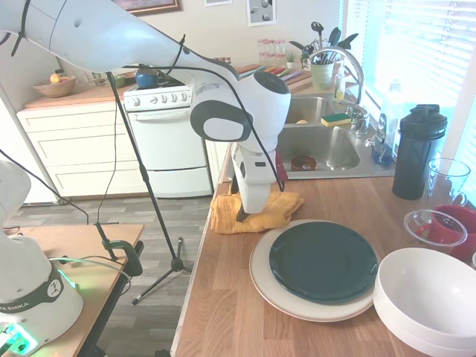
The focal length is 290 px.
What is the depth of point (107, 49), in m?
0.403
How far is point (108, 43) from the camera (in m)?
0.399
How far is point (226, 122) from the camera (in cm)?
48.6
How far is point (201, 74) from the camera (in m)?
0.553
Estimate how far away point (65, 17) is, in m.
0.365
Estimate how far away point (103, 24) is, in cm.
38.6
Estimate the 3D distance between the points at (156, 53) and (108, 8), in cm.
12.3
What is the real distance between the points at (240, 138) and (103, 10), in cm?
27.2
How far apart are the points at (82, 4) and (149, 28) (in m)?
0.120
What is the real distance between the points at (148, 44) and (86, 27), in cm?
11.8
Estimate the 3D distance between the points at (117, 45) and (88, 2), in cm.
5.8
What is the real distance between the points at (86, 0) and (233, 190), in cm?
49.3
